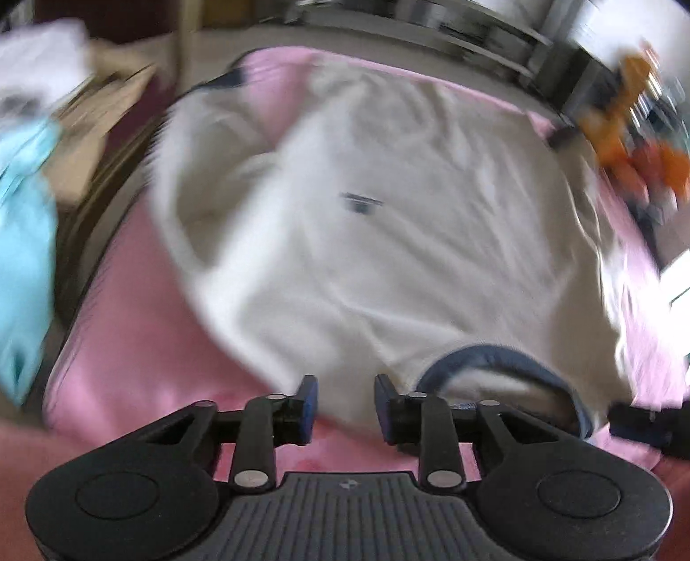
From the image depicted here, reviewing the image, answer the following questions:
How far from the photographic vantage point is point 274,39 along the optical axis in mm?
1488

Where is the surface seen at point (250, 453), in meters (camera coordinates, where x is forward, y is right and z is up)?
(0.067, -0.022, -0.039)

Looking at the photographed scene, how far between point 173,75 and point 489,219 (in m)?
0.431

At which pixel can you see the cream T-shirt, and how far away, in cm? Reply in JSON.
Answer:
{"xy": [392, 222], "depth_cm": 27.4}

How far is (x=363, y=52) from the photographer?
1.548m

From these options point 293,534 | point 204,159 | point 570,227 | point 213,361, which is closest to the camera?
point 293,534

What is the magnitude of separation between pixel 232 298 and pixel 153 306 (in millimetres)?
61

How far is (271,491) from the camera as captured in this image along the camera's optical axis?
5.5 cm

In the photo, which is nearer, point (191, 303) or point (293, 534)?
point (293, 534)

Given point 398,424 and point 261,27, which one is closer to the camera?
point 398,424

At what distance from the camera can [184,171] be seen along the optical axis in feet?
0.877

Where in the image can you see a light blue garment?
[23, 248]

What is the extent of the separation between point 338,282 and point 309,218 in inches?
2.47

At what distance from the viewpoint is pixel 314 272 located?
23.2 centimetres

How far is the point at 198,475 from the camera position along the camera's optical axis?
5.5 cm

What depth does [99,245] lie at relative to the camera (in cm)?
21.5

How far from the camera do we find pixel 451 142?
37.5 centimetres

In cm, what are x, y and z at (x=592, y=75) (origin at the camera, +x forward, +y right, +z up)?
(138.7, 158.1, 137.8)

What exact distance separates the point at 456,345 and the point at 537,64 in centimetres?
242.8
